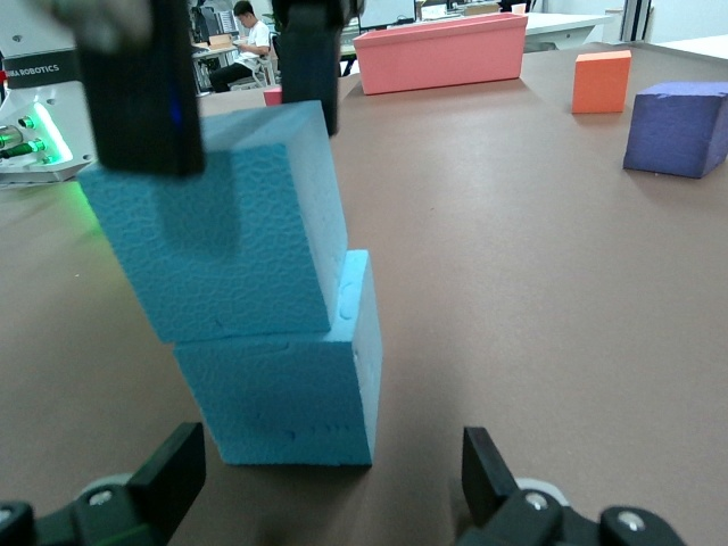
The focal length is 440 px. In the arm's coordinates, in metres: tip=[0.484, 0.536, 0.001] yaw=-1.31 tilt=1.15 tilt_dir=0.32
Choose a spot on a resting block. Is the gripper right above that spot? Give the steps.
Resting block: pixel (678, 133)
Going straight down, the gripper lands at: (337, 435)
Gap right in the image ≈ 0.265 m
Gap up in the image ≈ 0.237 m
Image right, in the arm's axes = (cos(yaw), sin(yaw)) = (cos(-1.31), sin(-1.31)) = (0.258, -0.966)
Image up, in the arm's axes = (-sin(yaw), cos(yaw)) = (0.966, 0.258)
Move = gap right * image right + gap up * image up = 0.265 * (0.258, -0.966) + 0.237 * (0.966, 0.258) = (0.297, -0.195) m
New position = tip + move = (0.484, 0.536) + (0.297, -0.195) = (0.781, 0.341) m
Length of the move = sqrt(0.297^2 + (-0.195)^2) = 0.355 m
Lined up (within 0.02 m)? 0.355 >= 0.02, so no
